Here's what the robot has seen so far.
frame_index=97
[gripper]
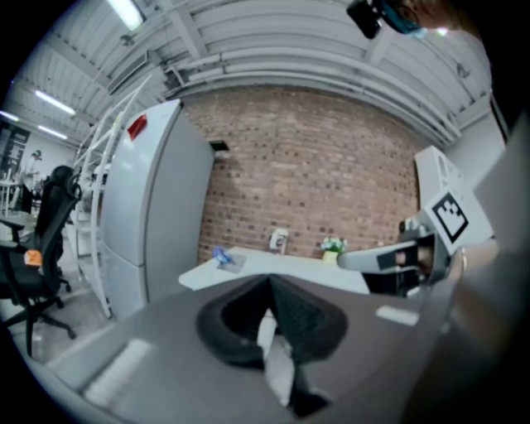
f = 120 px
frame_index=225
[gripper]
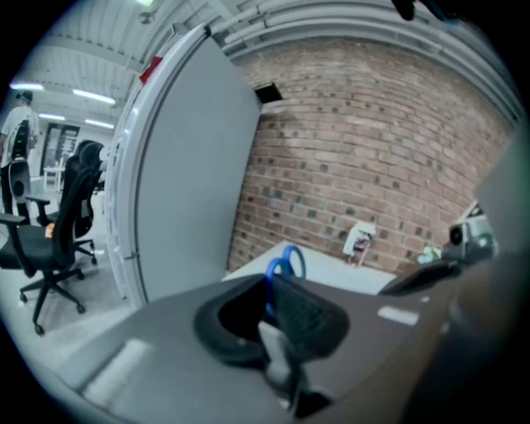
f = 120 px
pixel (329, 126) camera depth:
52.9 centimeters
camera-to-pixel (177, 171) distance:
34.7 centimeters
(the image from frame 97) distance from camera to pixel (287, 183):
95.3 centimeters
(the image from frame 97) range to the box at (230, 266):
41.5 centimeters
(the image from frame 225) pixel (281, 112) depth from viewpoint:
63.9 centimeters
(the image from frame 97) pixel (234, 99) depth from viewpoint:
108.1 centimeters
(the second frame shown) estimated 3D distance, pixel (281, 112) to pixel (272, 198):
53.5 centimeters
